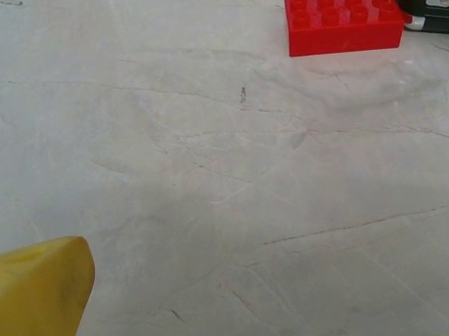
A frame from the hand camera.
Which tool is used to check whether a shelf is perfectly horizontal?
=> A spirit level.
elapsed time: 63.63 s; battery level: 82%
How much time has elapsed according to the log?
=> The elapsed time is 63.63 s.
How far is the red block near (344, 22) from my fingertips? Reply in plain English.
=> It measures 149mm.
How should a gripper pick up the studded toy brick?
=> Grip it gently by two opposite flat sides and lift it straight up.
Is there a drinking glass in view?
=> No, there isn't.
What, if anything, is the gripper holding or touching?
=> The gripper doesn't appear to be holding or touching anything.
